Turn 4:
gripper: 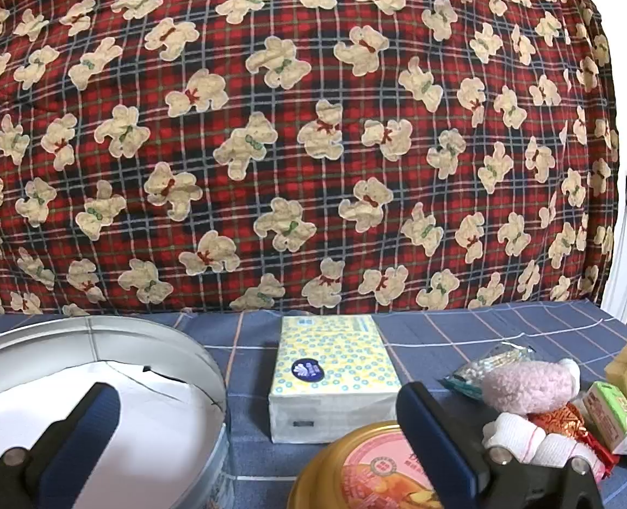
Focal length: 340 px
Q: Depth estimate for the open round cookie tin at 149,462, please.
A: 168 mm
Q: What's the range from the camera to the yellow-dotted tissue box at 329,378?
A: 219 mm
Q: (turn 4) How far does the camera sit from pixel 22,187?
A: 326 mm
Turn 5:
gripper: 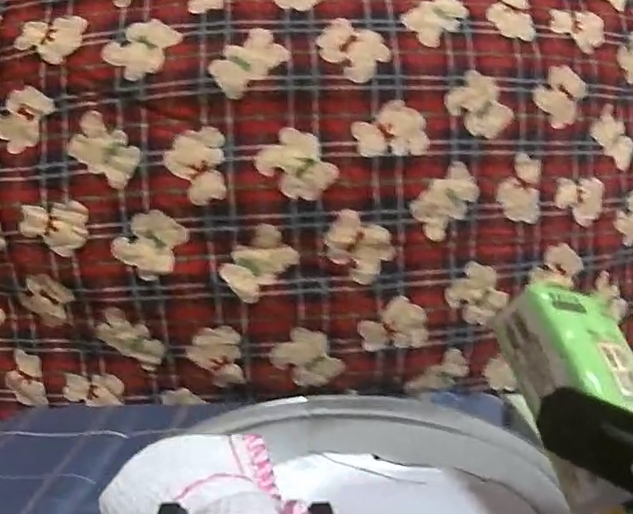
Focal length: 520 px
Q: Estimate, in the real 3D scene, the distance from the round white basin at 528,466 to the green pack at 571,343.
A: 224 mm
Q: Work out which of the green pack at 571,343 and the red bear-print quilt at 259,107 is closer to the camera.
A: The green pack
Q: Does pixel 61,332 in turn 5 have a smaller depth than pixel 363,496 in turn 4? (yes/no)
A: No
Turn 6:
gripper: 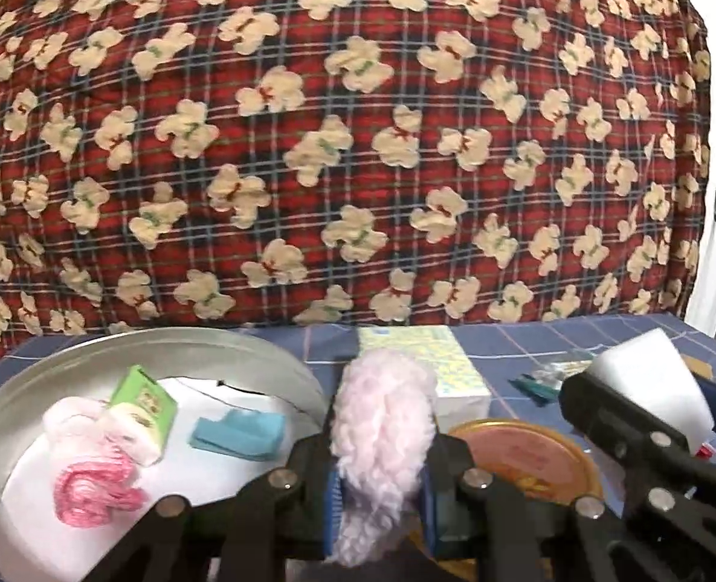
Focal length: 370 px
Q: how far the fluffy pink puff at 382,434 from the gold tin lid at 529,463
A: 129 mm
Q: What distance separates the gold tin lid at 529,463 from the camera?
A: 166 mm
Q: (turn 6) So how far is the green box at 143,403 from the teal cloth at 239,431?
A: 77 mm
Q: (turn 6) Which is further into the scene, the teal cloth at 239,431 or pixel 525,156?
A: Pixel 525,156
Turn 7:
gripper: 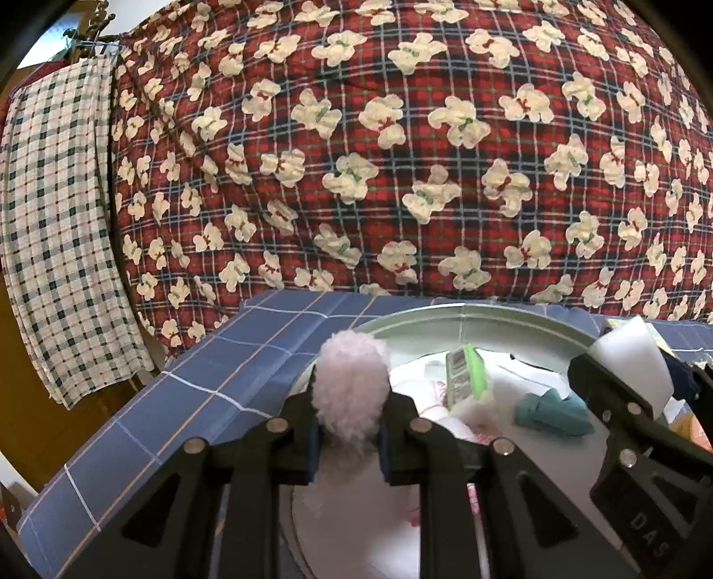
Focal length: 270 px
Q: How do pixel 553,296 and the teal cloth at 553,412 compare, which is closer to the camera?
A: The teal cloth at 553,412
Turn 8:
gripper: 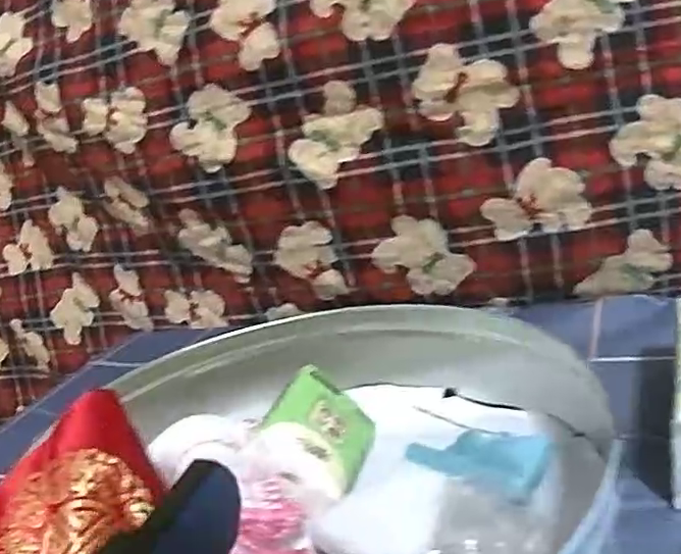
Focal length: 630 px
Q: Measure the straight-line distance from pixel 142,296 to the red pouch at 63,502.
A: 479 mm
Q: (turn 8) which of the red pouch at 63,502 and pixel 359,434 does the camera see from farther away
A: Pixel 359,434
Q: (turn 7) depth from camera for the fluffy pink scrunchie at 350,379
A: 92 mm
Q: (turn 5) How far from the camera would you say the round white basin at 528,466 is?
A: 315 mm
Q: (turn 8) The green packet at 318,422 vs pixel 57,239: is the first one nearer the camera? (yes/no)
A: Yes
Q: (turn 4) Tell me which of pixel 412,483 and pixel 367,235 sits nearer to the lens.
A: Pixel 412,483
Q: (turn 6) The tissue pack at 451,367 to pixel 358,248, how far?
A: 219 mm
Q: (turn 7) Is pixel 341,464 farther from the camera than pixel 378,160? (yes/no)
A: No
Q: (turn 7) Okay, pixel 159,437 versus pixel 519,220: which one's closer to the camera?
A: Pixel 159,437
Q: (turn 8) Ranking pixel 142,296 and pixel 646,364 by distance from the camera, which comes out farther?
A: Pixel 142,296
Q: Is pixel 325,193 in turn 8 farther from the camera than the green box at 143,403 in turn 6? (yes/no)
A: Yes
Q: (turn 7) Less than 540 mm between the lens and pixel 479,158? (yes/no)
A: Yes
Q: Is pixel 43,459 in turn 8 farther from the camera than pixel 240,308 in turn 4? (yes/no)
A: No
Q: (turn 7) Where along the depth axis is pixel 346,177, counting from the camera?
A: 340 mm
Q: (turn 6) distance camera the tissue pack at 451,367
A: 273 mm
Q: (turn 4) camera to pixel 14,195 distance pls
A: 325 mm
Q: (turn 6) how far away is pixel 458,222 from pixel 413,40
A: 243 mm
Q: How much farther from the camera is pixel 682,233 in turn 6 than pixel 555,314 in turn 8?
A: 70 mm
